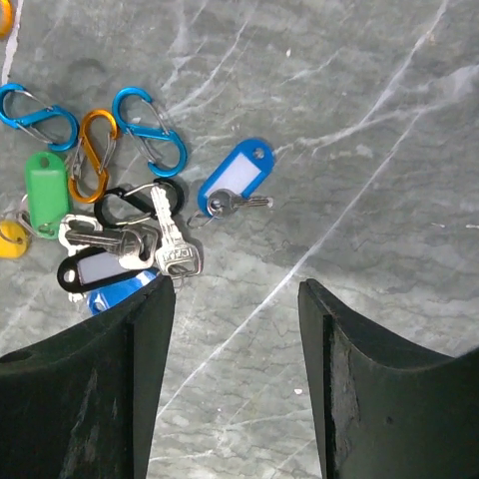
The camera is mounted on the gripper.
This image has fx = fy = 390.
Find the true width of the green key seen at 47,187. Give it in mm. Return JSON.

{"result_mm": 23}

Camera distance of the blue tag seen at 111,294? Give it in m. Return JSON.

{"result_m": 0.221}

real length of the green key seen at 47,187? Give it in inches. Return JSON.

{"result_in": 1.9}

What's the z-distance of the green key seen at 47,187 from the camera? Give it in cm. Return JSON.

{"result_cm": 21.7}

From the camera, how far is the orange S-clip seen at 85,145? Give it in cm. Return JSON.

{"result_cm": 21.1}

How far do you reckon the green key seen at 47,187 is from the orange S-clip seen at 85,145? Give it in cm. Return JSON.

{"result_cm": 3.3}

